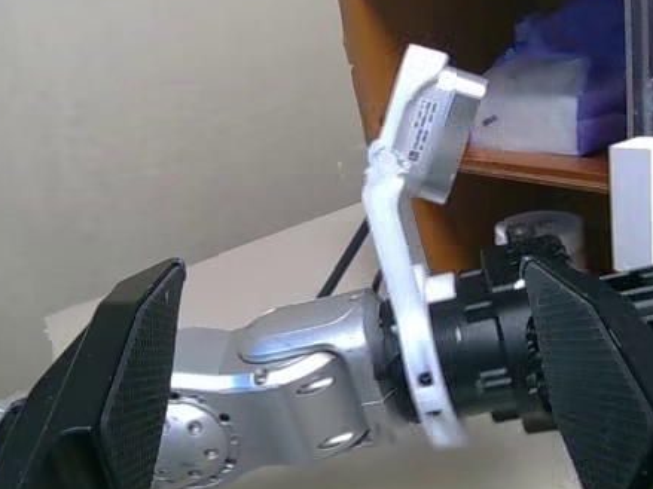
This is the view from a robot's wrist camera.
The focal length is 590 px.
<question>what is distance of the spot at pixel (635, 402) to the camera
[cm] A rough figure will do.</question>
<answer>7 cm</answer>
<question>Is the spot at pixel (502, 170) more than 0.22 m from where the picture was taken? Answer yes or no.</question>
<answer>Yes</answer>
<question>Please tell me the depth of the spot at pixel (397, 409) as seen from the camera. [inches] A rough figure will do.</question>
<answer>8 in</answer>
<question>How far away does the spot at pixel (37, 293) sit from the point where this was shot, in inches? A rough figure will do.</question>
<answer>33 in</answer>
